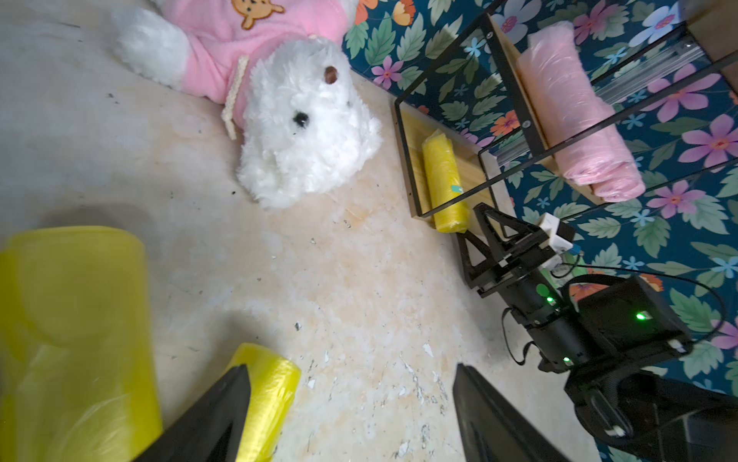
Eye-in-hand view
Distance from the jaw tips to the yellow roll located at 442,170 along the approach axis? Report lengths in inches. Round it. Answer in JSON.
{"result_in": 13}
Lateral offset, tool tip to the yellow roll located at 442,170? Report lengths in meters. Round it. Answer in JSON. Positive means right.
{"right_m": 0.13}
